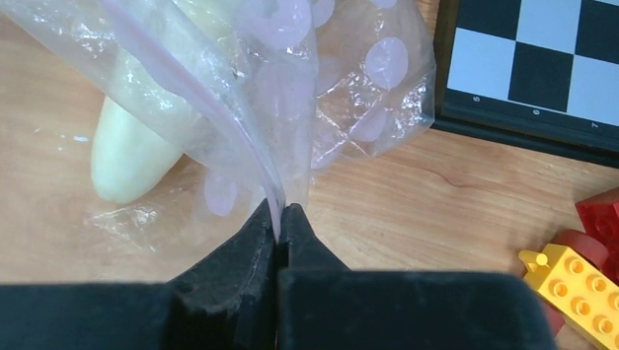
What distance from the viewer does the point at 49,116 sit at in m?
0.250

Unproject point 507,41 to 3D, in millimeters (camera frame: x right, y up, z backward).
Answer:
(113, 76, -239)

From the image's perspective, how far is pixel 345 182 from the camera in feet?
0.863

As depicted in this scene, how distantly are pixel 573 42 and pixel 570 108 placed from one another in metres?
0.039

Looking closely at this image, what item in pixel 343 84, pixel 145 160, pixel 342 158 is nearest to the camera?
pixel 145 160

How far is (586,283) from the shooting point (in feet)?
0.793

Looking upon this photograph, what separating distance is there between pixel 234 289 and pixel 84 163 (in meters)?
0.214

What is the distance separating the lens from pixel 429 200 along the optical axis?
0.267 meters

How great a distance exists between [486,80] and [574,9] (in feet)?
0.232

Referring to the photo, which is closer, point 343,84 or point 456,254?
point 343,84

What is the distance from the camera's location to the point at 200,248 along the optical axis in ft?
0.830

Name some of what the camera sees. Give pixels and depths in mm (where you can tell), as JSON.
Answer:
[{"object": "zip-top bag", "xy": [279, 41]}, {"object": "chessboard", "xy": [595, 22], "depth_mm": 245}, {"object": "long white radish", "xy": [136, 134]}]

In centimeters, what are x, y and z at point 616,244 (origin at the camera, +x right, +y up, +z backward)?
(18.2, -4.1, -25.5)

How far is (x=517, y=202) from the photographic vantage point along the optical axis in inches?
10.73

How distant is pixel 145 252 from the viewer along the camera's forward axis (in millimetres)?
250

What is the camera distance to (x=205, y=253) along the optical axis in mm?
253

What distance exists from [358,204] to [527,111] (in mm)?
109

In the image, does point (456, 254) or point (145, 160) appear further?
point (456, 254)
